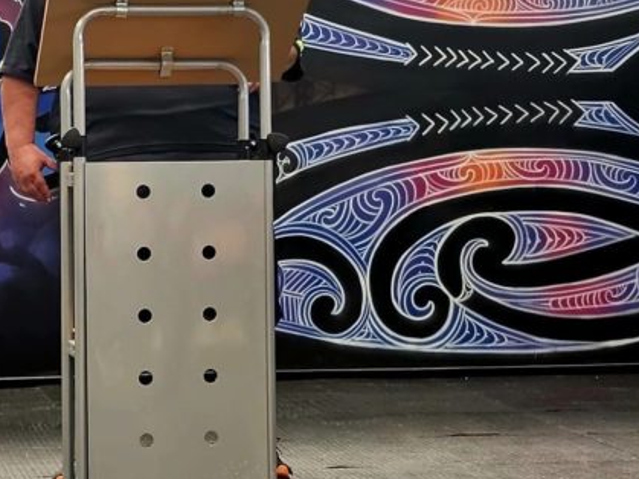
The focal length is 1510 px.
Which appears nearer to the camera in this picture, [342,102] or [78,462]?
[78,462]

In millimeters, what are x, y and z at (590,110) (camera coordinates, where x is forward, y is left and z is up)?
(5844, -1021, 487)

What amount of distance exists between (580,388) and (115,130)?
8.45 ft

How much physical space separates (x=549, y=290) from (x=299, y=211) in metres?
1.02

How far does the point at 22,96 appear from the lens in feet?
11.2

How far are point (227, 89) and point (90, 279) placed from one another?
71cm

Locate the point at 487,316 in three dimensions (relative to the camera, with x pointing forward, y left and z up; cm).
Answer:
(578, -63, -29)

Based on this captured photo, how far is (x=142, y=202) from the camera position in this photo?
9.87ft

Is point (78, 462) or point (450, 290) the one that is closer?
point (78, 462)

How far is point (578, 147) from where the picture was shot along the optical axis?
5.83m

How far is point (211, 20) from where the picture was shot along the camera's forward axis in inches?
121

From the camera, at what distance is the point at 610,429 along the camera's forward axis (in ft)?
15.1

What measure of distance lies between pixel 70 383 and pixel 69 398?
8 centimetres

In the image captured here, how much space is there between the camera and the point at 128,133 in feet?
11.2

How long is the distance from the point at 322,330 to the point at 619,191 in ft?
4.16

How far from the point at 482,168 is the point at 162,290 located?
114 inches

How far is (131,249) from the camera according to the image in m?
3.01

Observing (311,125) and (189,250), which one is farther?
(311,125)

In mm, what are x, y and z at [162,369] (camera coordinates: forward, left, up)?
(3048, 319, -265)

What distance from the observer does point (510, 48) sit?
5.75 m

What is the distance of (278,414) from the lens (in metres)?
4.86
